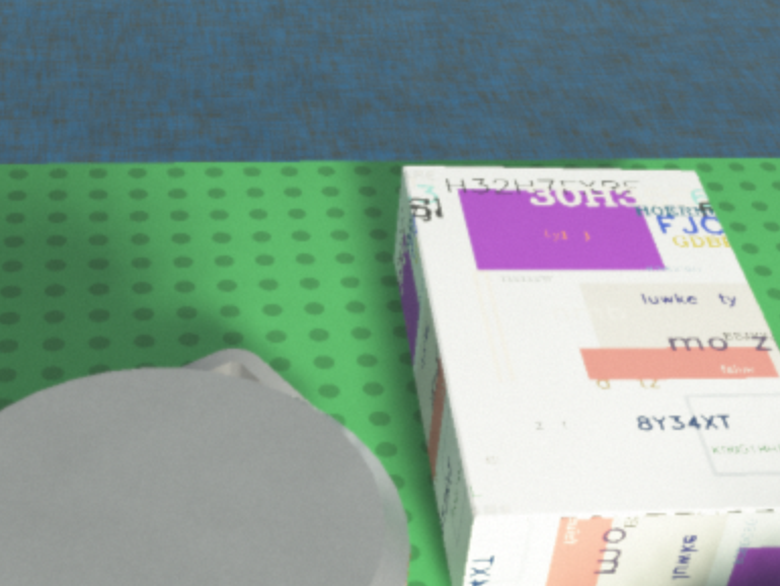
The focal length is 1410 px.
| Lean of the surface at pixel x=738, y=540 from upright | 0° |
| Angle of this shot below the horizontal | 37° |
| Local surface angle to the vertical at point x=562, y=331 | 90° |
